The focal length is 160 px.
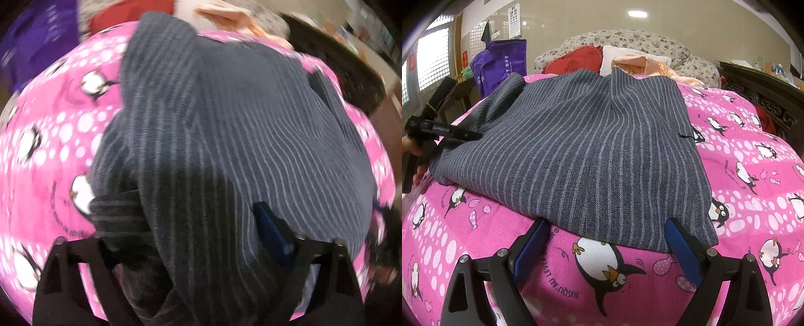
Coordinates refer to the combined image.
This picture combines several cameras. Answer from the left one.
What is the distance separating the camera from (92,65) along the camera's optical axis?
0.16 meters

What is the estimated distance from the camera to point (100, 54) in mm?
164

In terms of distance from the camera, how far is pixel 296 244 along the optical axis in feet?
0.18

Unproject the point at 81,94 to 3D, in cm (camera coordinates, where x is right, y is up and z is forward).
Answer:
(-17.0, 10.0, 16.0)

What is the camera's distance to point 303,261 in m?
0.04

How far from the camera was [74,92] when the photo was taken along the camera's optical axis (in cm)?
14.8

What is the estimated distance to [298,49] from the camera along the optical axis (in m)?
0.74

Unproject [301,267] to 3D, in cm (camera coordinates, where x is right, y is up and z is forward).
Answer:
(4.0, -4.0, 4.0)

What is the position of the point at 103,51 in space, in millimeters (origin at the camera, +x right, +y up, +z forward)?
(-156, 184, 165)

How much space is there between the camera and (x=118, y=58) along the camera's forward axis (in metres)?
0.17

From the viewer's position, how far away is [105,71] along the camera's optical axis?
16.5 cm

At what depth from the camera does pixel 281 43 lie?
492 mm
